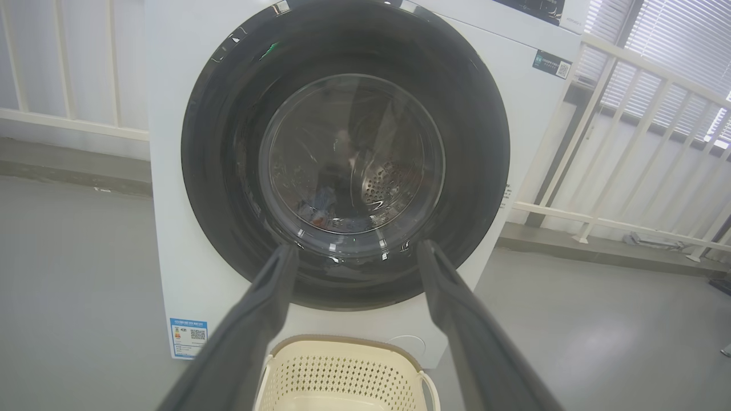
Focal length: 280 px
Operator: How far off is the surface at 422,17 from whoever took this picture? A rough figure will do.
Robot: 0.33 meters.
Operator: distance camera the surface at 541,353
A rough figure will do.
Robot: 0.78 meters.
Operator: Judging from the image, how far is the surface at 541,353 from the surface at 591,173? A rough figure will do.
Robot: 1.14 meters.
